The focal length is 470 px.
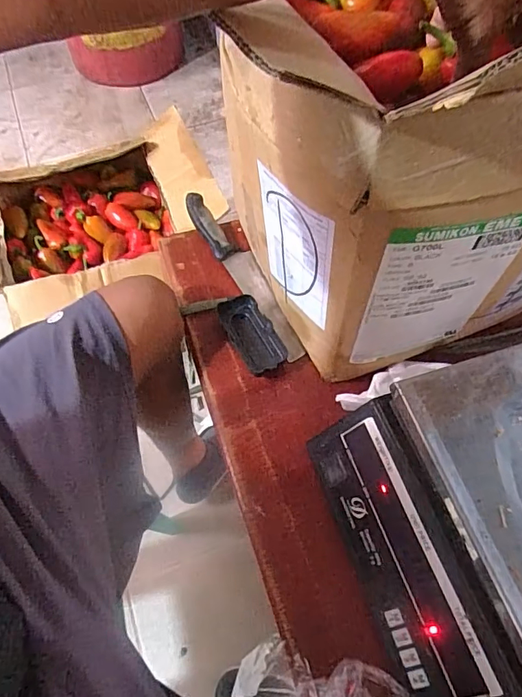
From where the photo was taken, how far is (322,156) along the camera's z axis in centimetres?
35.4

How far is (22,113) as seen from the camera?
1.636 meters

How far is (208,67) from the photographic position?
178.2 cm

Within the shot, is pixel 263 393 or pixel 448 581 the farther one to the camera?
pixel 263 393

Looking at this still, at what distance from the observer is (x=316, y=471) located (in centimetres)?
49.5

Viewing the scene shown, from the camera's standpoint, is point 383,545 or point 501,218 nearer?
point 501,218

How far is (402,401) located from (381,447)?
0.050 meters

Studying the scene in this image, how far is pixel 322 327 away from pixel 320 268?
91 millimetres

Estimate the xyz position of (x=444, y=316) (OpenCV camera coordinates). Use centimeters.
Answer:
(19.1, -3.1, 49.0)

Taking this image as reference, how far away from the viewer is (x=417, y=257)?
0.397 metres

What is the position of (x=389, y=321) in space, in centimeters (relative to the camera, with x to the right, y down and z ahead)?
(12.9, -2.5, 47.2)

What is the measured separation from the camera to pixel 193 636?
812 millimetres

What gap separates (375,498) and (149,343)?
0.961ft

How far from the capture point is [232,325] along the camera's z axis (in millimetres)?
609

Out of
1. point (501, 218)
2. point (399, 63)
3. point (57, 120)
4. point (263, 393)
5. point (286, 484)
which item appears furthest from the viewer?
point (57, 120)

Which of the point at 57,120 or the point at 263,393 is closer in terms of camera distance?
the point at 263,393

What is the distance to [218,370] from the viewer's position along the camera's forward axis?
58.3 cm

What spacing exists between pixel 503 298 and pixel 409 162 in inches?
9.95

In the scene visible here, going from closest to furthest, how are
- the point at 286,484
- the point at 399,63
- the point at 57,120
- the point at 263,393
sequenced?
the point at 399,63 < the point at 286,484 < the point at 263,393 < the point at 57,120

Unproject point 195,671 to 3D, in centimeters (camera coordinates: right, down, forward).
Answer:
(-11.1, 55.3, 78.6)

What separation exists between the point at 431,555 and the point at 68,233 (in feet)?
2.878

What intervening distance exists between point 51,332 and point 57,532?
20.7 cm

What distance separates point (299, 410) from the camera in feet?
1.821
